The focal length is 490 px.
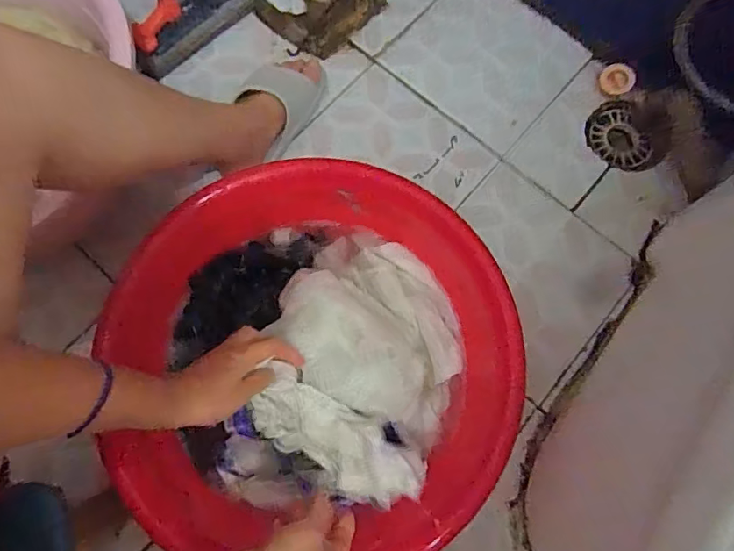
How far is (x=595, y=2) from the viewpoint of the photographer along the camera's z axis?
2.339 feet

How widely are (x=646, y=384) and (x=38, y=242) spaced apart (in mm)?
800

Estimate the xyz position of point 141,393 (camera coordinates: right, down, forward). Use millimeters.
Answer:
(-172, 90, 375)

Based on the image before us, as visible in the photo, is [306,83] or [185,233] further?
[306,83]

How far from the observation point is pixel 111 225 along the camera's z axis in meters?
0.673

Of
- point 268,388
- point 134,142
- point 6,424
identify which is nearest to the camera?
point 6,424

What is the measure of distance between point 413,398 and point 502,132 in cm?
41.4

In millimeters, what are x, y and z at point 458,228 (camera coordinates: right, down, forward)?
(100, -51, 538)

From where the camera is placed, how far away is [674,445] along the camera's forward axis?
552 millimetres

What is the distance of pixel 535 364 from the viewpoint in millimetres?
629

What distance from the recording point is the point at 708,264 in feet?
1.958

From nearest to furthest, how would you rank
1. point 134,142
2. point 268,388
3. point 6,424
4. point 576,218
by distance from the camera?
1. point 6,424
2. point 134,142
3. point 268,388
4. point 576,218

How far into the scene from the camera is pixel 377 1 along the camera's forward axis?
2.492ft

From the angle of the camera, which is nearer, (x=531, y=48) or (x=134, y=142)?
(x=134, y=142)

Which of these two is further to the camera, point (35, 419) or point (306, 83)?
point (306, 83)

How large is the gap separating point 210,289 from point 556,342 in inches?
17.36

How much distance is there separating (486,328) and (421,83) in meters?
0.409

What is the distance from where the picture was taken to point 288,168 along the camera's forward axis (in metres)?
0.535

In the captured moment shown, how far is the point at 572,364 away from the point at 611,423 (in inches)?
3.19

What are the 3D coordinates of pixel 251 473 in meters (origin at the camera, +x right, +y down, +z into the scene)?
(-0.125, 0.213, 0.529)

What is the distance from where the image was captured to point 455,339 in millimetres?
564

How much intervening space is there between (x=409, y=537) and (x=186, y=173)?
1.724 feet

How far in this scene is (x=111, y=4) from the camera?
0.622 m
